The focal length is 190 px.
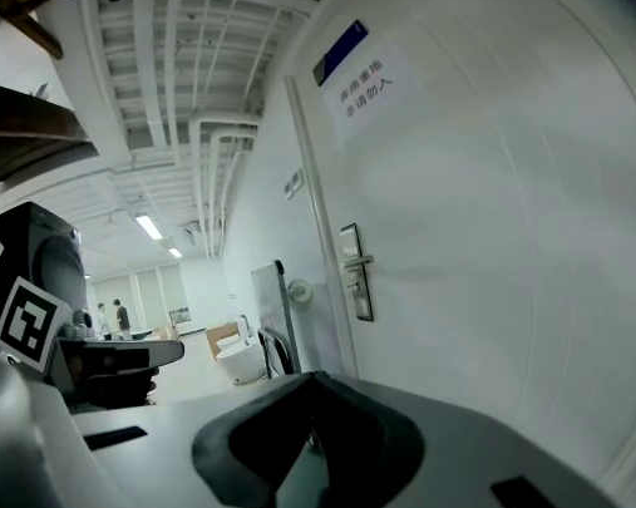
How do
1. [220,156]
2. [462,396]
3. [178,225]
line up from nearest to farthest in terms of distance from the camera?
[462,396] < [220,156] < [178,225]

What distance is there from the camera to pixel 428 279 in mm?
416

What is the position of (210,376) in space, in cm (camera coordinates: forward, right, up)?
(233.5, -170.6, -187.5)

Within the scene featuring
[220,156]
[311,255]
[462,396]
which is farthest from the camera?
[220,156]

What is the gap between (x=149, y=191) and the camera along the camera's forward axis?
1.71 metres

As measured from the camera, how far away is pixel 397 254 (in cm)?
48.6

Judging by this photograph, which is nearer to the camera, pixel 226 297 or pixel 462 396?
pixel 462 396

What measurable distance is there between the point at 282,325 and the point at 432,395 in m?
0.68

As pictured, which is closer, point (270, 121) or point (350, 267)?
point (350, 267)

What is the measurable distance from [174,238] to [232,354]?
2.73 meters

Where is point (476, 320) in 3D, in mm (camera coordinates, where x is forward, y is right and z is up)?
(320, 341, -132)

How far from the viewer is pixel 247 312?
274.4 cm

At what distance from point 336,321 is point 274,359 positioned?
0.58 m

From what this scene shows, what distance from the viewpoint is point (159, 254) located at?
3.91 meters

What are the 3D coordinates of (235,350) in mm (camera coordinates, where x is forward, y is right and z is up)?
(2206, -1120, -1272)

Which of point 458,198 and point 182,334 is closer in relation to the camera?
point 458,198

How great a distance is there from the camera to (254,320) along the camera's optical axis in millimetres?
2409

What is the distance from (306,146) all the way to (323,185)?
0.21 meters

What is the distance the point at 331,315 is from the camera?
2.686ft

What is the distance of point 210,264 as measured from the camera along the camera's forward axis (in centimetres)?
494.1

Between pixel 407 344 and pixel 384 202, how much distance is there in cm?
40.4

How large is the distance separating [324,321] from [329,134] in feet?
2.62

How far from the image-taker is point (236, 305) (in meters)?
3.62
